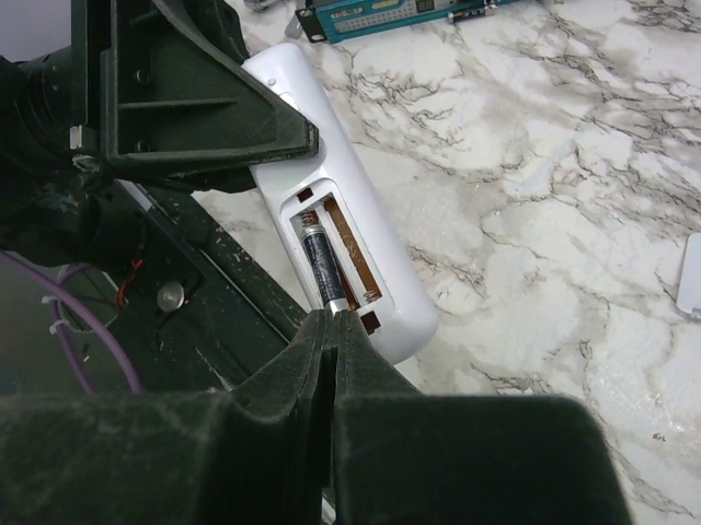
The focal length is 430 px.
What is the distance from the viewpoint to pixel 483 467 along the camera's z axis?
0.099ft

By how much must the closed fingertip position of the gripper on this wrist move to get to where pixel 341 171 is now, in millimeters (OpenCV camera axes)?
(1, -56, 18)

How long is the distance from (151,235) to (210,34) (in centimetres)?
26.4

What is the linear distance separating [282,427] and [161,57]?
0.189 m

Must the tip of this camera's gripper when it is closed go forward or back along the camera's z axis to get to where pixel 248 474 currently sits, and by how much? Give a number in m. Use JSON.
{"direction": "back", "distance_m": 0.108}

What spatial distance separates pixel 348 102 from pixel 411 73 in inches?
2.49

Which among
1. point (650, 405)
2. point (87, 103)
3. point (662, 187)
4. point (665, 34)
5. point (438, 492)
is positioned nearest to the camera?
point (438, 492)

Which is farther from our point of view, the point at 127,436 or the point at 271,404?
the point at 271,404

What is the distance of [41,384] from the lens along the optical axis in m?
0.430

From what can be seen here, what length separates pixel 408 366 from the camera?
337mm

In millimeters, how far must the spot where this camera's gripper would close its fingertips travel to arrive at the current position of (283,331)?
239

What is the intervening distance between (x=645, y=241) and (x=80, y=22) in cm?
36.3

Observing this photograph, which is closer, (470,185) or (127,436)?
(127,436)

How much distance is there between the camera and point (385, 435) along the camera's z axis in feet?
0.104

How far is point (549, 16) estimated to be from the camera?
372 mm

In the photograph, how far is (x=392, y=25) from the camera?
411 millimetres

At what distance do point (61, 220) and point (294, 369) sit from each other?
0.310 metres

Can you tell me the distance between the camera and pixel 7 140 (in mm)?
225

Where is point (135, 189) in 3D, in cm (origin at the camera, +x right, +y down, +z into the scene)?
(-23.0, -7.9, 45.0)

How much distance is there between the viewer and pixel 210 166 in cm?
17.7

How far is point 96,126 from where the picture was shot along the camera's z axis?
0.180 m

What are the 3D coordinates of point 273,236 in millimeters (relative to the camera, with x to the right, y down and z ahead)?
(-74, -26, 397)

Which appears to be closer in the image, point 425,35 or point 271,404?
point 271,404

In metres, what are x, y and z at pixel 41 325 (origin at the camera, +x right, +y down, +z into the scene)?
(-0.328, 0.064, 0.446)

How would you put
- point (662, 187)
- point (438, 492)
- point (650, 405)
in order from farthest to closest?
point (662, 187), point (650, 405), point (438, 492)

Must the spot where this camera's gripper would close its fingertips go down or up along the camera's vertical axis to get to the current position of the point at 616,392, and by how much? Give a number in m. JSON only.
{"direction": "down", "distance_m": 0.068}
